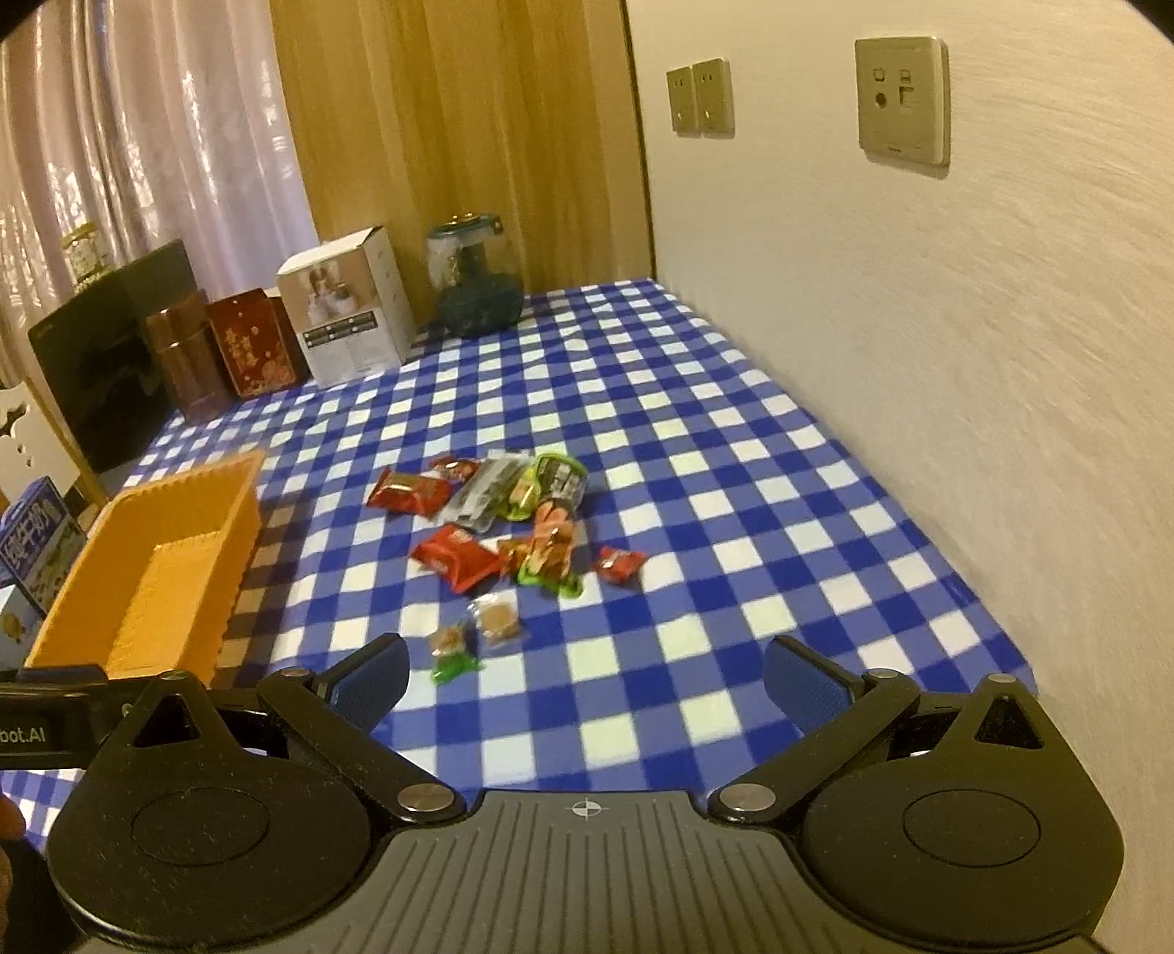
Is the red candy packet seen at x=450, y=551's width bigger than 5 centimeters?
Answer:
no
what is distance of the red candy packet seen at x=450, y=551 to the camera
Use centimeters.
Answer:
around 37.2 centimeters
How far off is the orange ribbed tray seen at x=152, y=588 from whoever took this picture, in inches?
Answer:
around 16.5 inches
